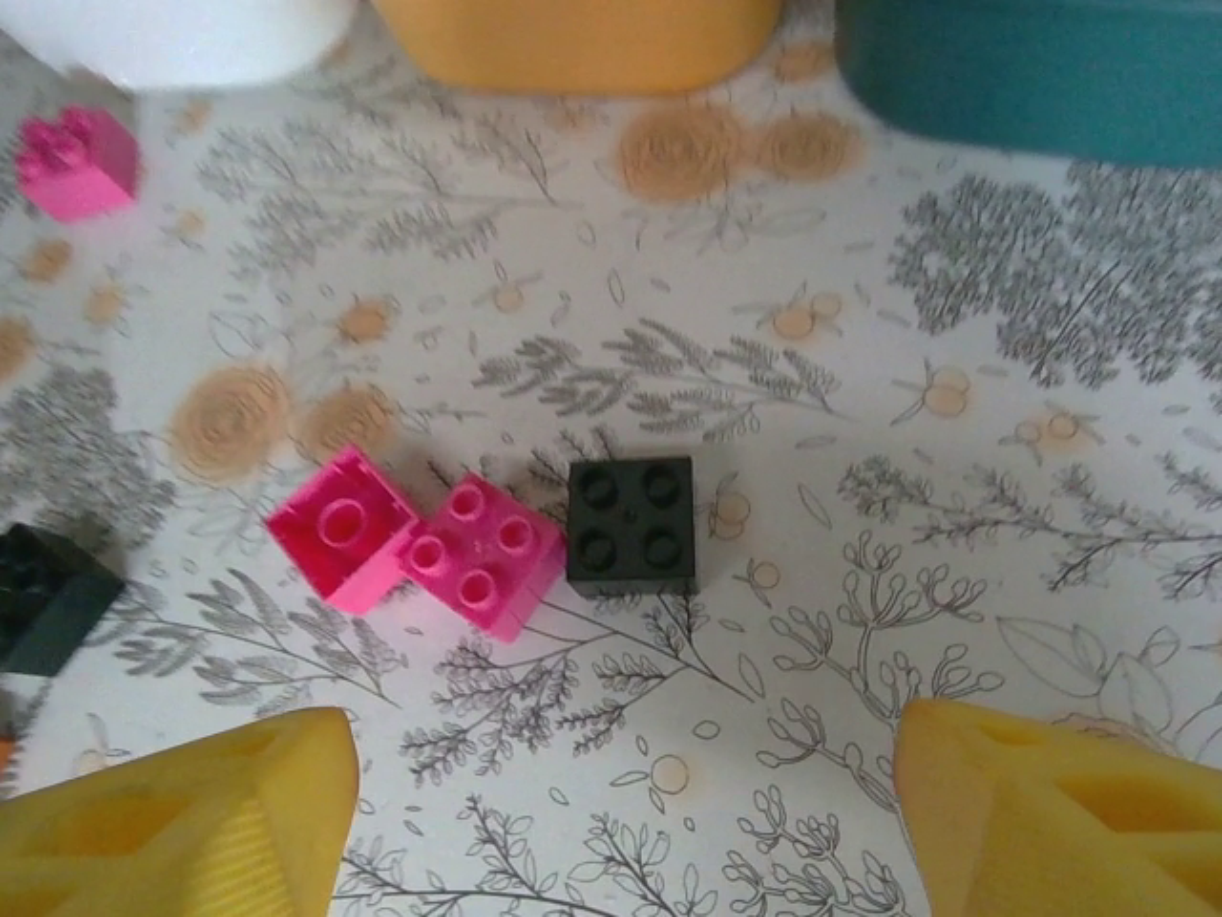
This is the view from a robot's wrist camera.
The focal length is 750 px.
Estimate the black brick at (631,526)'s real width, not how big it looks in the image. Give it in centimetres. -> 3.1
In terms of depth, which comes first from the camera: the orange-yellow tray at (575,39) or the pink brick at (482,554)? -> pink brick
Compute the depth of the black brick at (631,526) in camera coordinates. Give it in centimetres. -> 18.6
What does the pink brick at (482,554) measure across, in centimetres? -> 3.5
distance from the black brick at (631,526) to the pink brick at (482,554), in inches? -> 1.5
